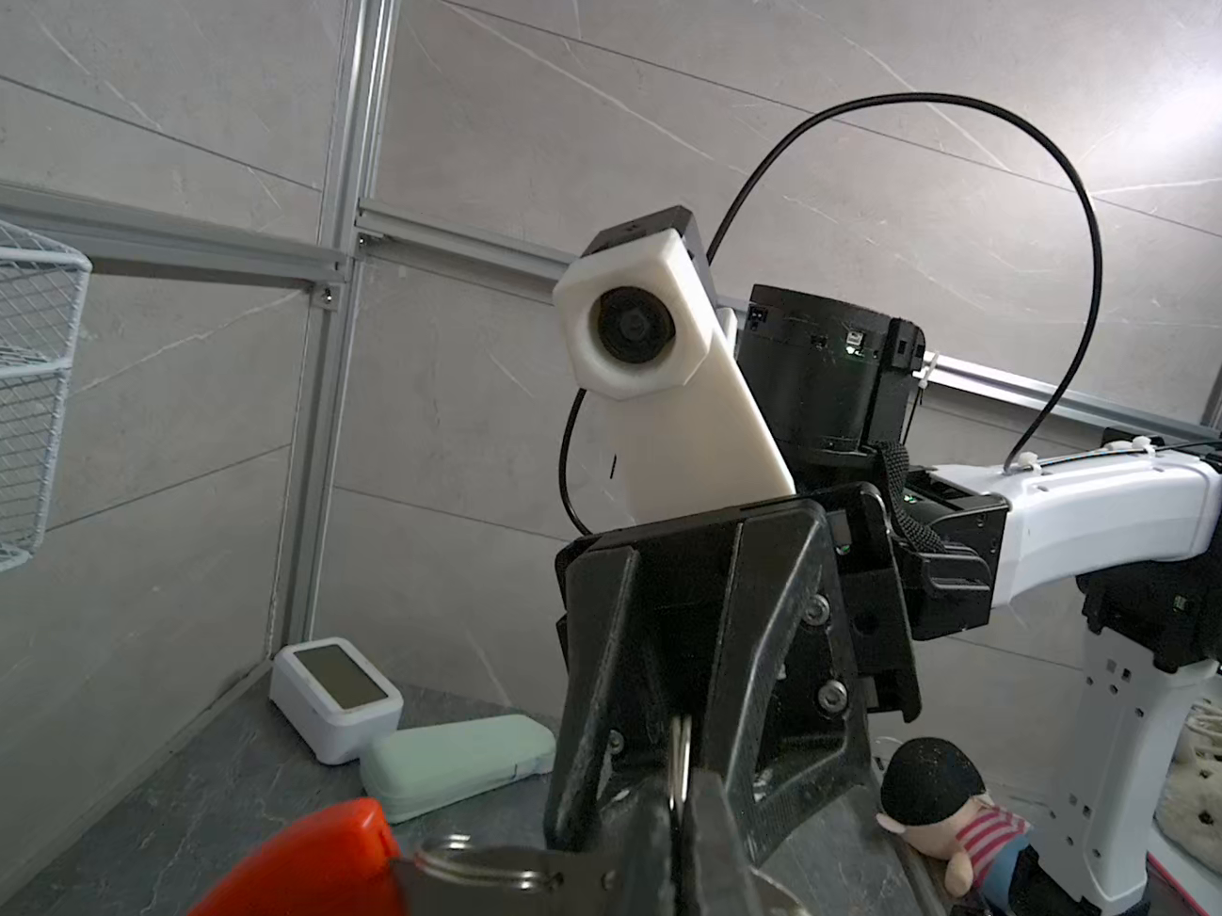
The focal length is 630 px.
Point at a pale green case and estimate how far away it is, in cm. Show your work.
Pixel: (423, 767)
Edges: (365, 787), (544, 727)
Span in the image = √((544 − 365)² + (787 − 727)²) = 189 px
Physical span ≈ 16.8 cm
Depth = focal length × physical span / span in the image = 630 × 16.8 / 189 = 56.0 cm
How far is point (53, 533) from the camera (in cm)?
42.4
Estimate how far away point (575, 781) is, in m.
0.12
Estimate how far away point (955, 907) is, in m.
0.61
